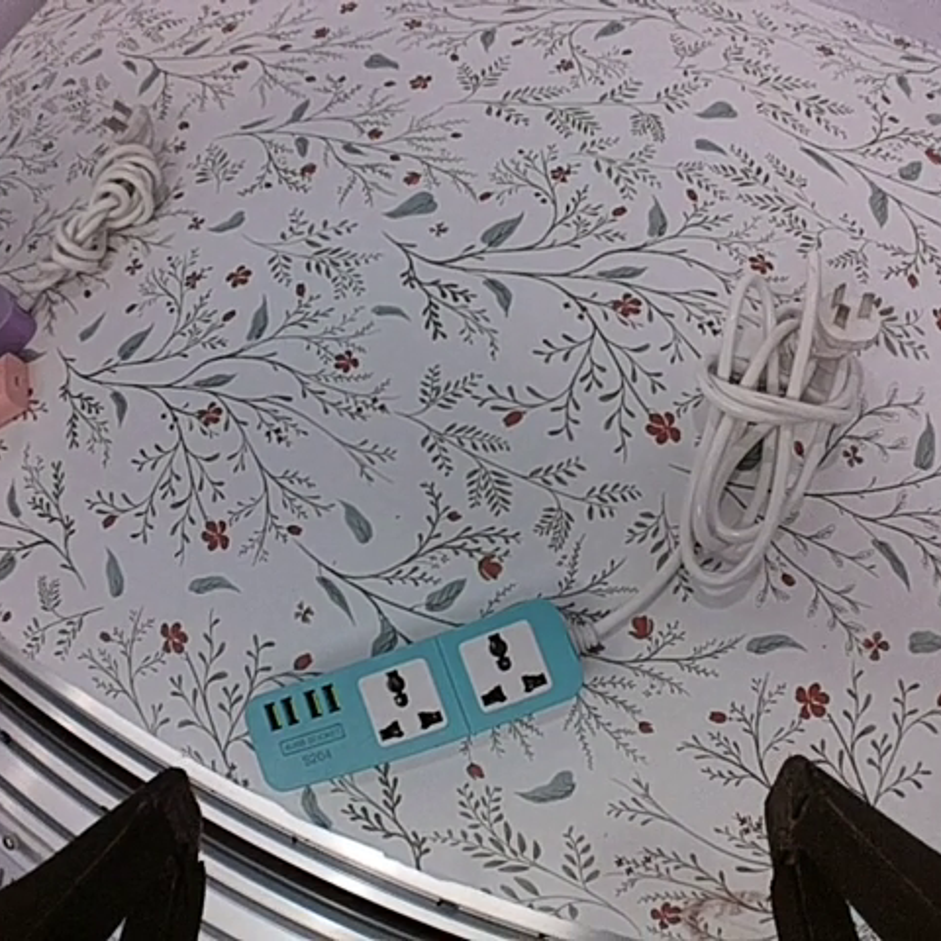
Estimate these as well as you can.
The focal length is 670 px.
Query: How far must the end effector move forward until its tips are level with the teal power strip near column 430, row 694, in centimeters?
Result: 15.7
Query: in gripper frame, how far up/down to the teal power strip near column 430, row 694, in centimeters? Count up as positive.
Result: -12.6
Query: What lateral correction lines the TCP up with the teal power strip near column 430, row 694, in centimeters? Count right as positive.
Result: -2.0
